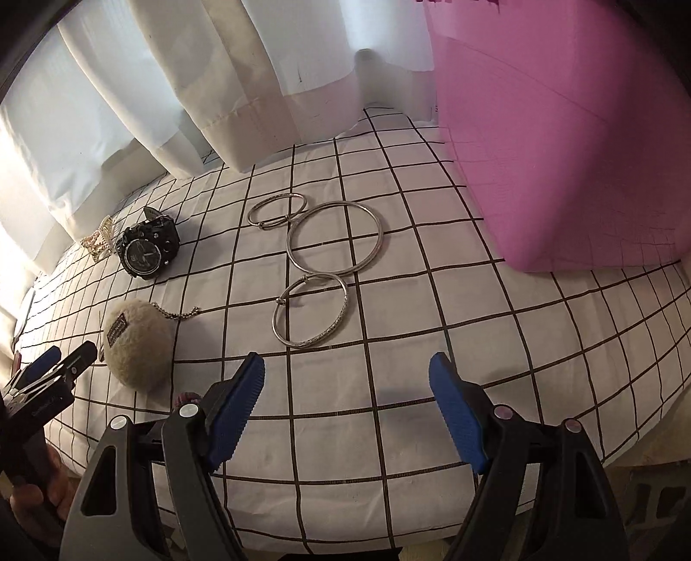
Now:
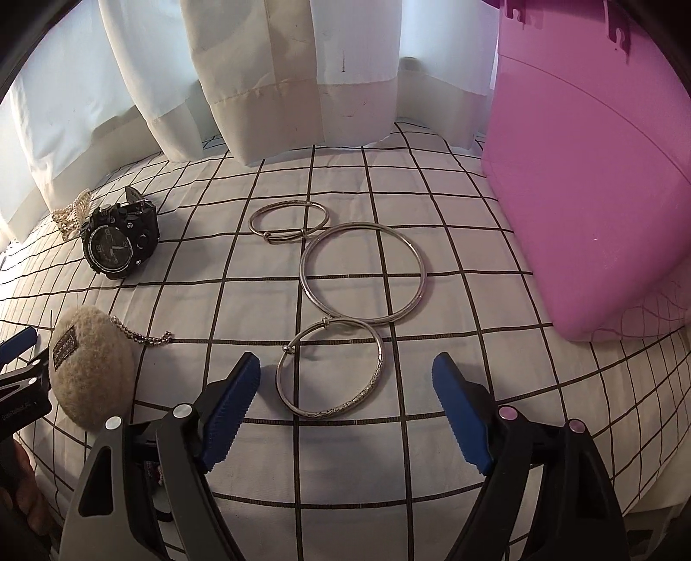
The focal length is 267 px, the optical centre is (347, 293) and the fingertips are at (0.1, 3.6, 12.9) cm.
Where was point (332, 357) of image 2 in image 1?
[312, 303]
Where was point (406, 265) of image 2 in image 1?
[367, 228]
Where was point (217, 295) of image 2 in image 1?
[229, 274]
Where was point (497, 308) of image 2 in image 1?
[447, 250]
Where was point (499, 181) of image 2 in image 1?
[451, 144]
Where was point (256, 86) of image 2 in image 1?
[234, 109]
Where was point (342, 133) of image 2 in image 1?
[314, 131]
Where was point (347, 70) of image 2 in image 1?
[304, 79]
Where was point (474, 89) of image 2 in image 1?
[421, 68]
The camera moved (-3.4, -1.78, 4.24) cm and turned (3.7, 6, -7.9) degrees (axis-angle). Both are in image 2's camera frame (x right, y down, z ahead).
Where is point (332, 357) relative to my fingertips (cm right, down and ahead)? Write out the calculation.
In image 1: (312, 303)
Lens distortion: small
With the camera's turn undone = (312, 303) rotated by (-3.7, -6, 7.9) degrees = (281, 314)
Parallax in x = 281 - 332 = -51 px
Pixels from centre = 281 - 347 = -66 px
Depth = (focal length * move right - pixels from centre * move ahead) / parallax = (267 * (-3.4) - (-66) * 4.24) / (-51) = (-907.8 - (-279.84)) / (-51) = -627.96 / (-51) = 12.3 cm
Right of the camera = (x - centre x) * depth / focal length = (332 - 347) * 12.3 / 267 = -0.7 cm
Down from the camera = (y - centre y) * depth / focal length = (357 - 293) * 12.3 / 267 = 2.9 cm
Offset = (right, down, depth) - fingertips = (-0.7, 2.9, 12.3) - (0.1, 3.6, 12.9) = (-0.8, -0.7, -0.6) cm
Is that point where the fingertips would close? yes
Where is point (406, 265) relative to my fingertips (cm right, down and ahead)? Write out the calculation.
In image 1: (367, 228)
Lens distortion: small
With the camera's turn undone = (367, 228) rotated by (-3.7, -6, 7.9) degrees = (346, 248)
Parallax in x = 346 - 406 = -60 px
Pixels from centre = 346 - 347 = -1 px
Depth = (focal length * move right - pixels from centre * move ahead) / parallax = (267 * (-3.4) - (-1) * 4.24) / (-60) = (-907.8 - (-4.24)) / (-60) = -903.56 / (-60) = 15.1 cm
Right of the camera = (x - centre x) * depth / focal length = (406 - 347) * 15.1 / 267 = 3.3 cm
Down from the camera = (y - centre y) * depth / focal length = (265 - 293) * 15.1 / 267 = -1.6 cm
Offset = (right, down, depth) - fingertips = (3.3, -1.6, 15.1) - (0.1, 3.6, 12.9) = (3.2, -5.2, 2.2) cm
Is that point where the fingertips would close? no
